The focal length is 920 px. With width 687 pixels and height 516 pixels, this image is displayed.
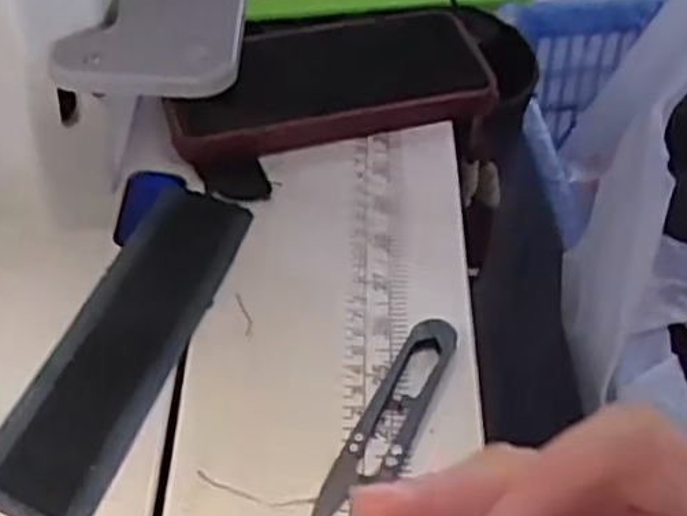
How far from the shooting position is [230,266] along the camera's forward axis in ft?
1.32

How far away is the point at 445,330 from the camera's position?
366 mm

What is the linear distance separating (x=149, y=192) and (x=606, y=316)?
303 mm

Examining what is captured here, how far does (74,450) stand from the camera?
1.092ft

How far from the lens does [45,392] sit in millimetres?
351

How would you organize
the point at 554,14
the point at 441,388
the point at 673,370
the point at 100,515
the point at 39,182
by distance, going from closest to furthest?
the point at 100,515 → the point at 441,388 → the point at 39,182 → the point at 673,370 → the point at 554,14

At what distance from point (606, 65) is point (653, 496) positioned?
758 millimetres

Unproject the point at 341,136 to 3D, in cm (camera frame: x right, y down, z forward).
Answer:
(-0.1, -6.0, 46.0)

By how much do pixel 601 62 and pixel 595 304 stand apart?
39.0 cm

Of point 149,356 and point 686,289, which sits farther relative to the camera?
point 686,289

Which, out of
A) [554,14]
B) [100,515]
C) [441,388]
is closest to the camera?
[100,515]

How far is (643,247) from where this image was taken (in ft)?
1.94

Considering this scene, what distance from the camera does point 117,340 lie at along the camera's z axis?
370 mm

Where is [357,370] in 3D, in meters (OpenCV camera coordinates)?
(0.006, 0.045, 0.364)

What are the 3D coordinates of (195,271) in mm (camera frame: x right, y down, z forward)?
(-64, 6, 399)

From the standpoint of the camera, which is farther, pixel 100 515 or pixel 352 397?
pixel 352 397

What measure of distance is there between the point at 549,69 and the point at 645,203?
34.2 centimetres

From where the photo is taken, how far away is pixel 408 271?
400 mm

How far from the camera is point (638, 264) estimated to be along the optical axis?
1.932 feet

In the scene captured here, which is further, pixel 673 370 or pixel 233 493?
pixel 673 370

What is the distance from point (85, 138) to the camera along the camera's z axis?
0.40 meters

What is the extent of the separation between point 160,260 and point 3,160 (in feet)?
0.25

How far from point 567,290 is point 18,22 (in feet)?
1.32
